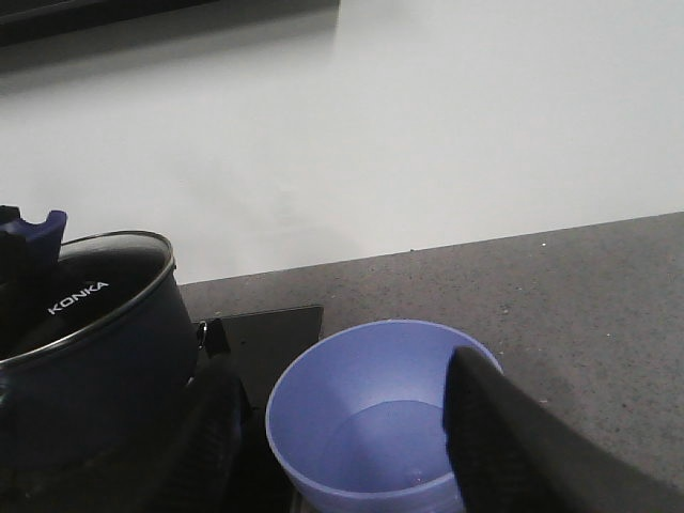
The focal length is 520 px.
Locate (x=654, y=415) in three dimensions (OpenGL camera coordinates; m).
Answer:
(0.210, -0.116, -0.360)

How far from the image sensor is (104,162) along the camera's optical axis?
0.608 metres

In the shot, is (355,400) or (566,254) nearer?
(355,400)

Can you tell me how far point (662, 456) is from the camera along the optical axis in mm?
330

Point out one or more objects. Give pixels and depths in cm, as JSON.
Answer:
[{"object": "light blue bowl", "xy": [374, 416], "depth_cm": 39.2}, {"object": "pot", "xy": [86, 363], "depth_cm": 30.9}]

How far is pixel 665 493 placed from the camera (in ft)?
0.209

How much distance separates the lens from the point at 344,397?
0.390m

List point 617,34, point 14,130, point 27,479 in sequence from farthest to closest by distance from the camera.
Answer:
point 14,130 → point 617,34 → point 27,479

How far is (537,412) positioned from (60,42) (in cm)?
61.4

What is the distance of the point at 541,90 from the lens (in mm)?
553

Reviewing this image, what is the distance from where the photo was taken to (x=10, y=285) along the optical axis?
0.352 meters

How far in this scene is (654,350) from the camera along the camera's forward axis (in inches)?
16.40

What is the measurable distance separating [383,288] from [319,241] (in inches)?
4.46

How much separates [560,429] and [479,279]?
1.608 feet

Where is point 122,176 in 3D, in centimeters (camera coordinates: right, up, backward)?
(-26.2, 8.0, -61.5)

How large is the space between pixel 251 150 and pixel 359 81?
143 mm

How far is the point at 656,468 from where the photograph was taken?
32.3 centimetres

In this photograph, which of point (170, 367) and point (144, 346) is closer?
point (144, 346)
